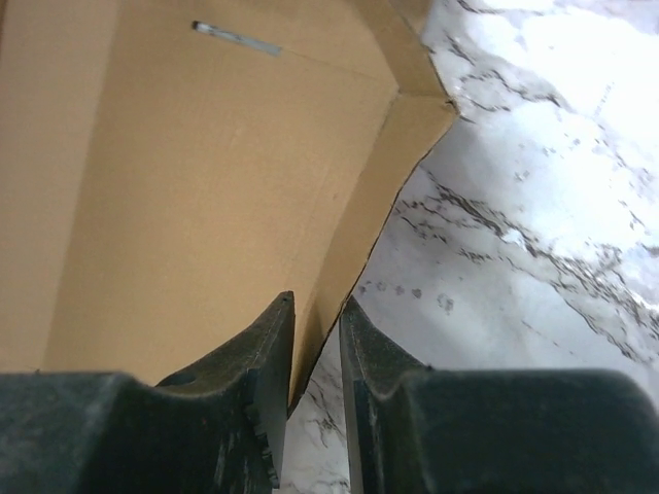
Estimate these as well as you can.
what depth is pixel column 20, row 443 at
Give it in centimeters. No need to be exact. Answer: 3 cm
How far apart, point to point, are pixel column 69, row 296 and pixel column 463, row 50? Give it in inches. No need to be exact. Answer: 10 in
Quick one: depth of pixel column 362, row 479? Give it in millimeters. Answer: 67 mm
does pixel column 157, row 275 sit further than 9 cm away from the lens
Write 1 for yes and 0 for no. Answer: 1
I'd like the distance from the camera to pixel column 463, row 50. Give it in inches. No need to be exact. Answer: 6 in
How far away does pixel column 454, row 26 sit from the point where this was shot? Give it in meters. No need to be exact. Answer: 0.16 m
